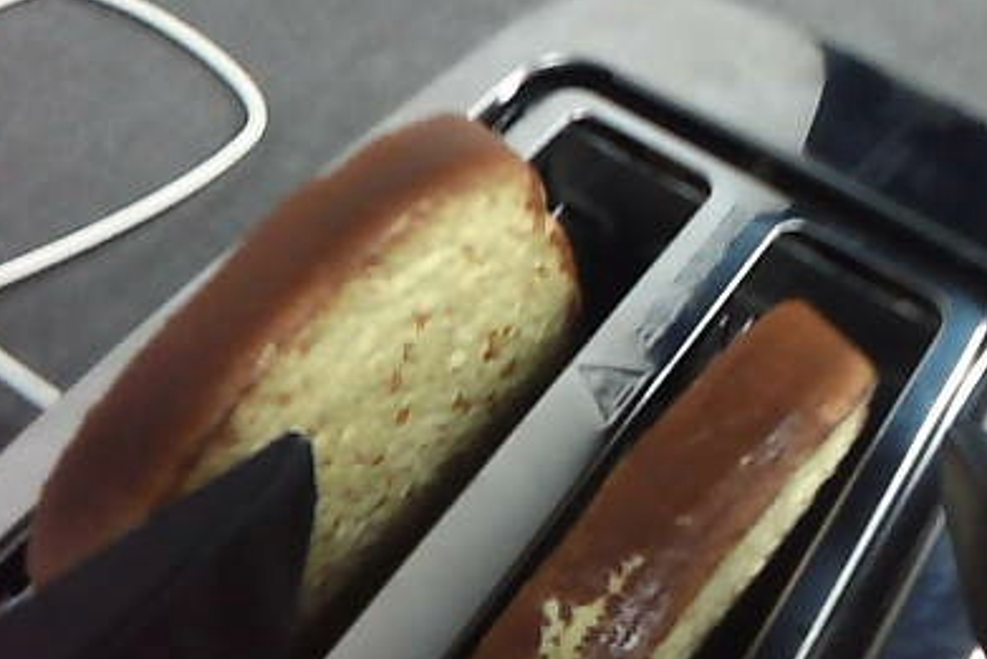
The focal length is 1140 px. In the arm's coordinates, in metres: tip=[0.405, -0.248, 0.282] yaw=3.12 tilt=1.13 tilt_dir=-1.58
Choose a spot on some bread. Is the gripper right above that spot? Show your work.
Bread: pixel (690, 516)
Going straight down, the gripper lands at: (648, 583)
Gap right in the image ≈ 0.005 m
Gap up in the image ≈ 0.009 m
Image right, in the arm's axes = (cos(yaw), sin(yaw)) = (cos(3.12), sin(3.12)) = (-1.000, 0.022)
Image up, in the arm's axes = (-sin(yaw), cos(yaw)) = (-0.022, -1.000)
Move = gap right × image right + gap up × image up = 0.005 × (-1.000, 0.022) + 0.009 × (-0.022, -1.000) = (-0.005, -0.009) m
Target = tip + move = (0.405, -0.248) + (-0.005, -0.009) = (0.400, -0.257) m
Distance to move = √((-0.005)² + (-0.009)²) = 0.010 m
Lined up (within 0.02 m)? 0.010 < 0.02, so yes
